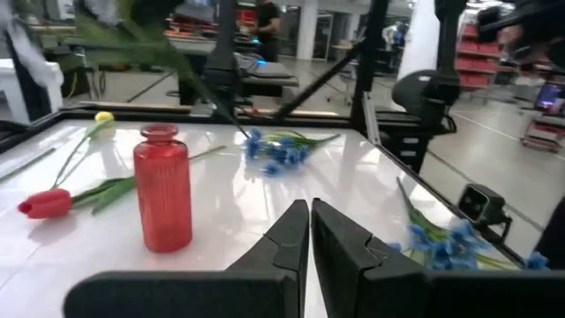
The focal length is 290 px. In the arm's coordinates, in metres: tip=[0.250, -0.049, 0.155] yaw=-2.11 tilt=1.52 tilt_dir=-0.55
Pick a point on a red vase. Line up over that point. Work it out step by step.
Red vase: pixel (163, 189)
Spot straight below the gripper: below the image
Offset right in the image ≈ -0.120 m
Offset up in the image ≈ 0.152 m
Image right, in the arm's axes = (cos(yaw), sin(yaw)) = (cos(-2.11), sin(-2.11)) = (-0.513, -0.858)
Image up, in the arm's axes = (-sin(yaw), cos(yaw)) = (0.858, -0.513)
Move = offset right × image right + offset up × image up = -0.120 × (-0.513, -0.858) + 0.152 × (0.858, -0.513) = (0.192, 0.025) m
New position = tip + move = (0.250, -0.049) + (0.192, 0.025) = (0.442, -0.024) m
Distance to move = √(0.192² + 0.025²) = 0.194 m
Lined up to begin with (within 0.02 m)? 0.194 ≥ 0.02, so no
